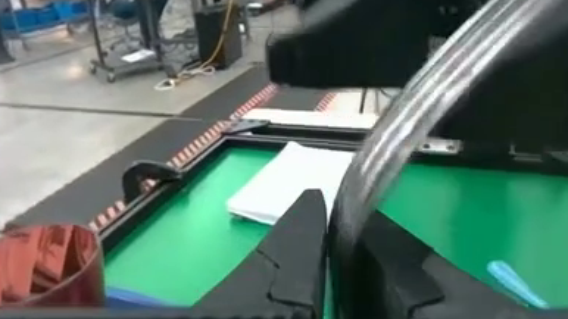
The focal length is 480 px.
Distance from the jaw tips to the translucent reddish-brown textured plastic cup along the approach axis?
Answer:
193 millimetres
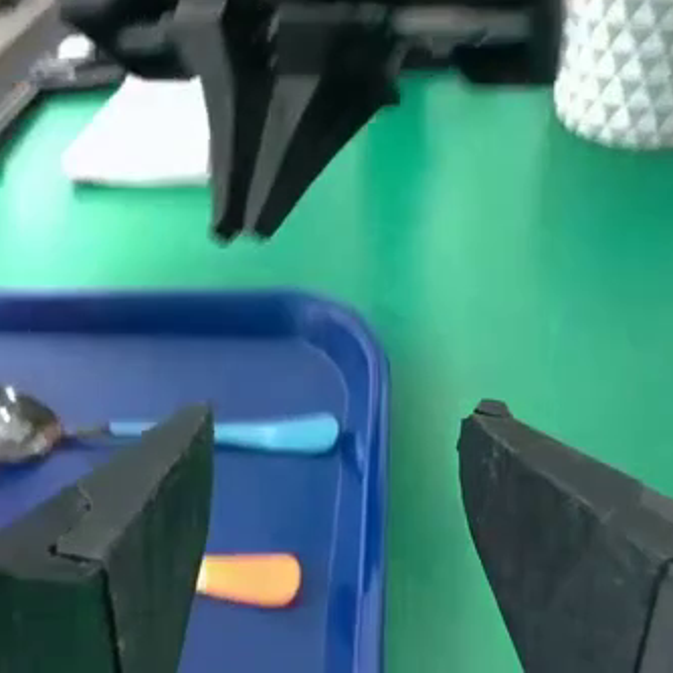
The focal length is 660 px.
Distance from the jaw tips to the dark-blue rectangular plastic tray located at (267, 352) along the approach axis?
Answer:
257 millimetres
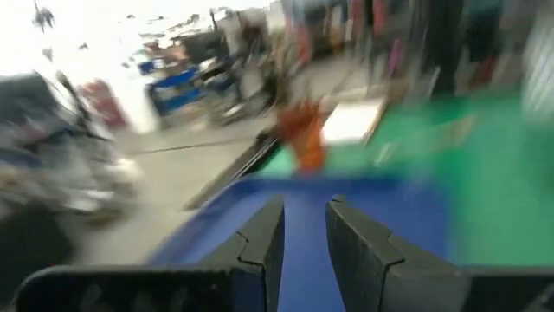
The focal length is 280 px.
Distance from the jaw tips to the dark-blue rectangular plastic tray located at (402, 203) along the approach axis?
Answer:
234 millimetres
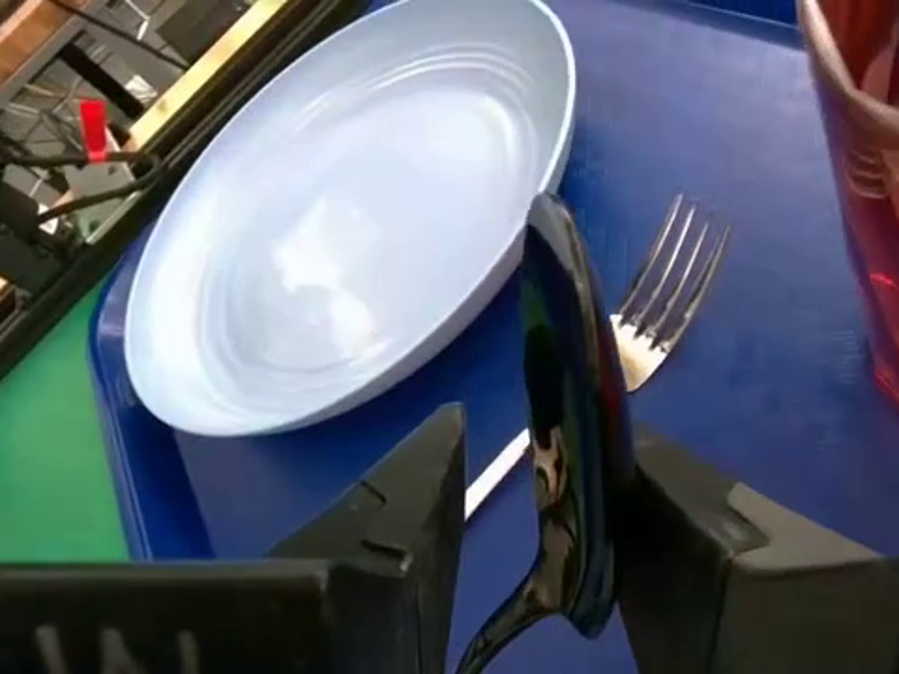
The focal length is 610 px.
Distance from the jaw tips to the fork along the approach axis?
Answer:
93 millimetres
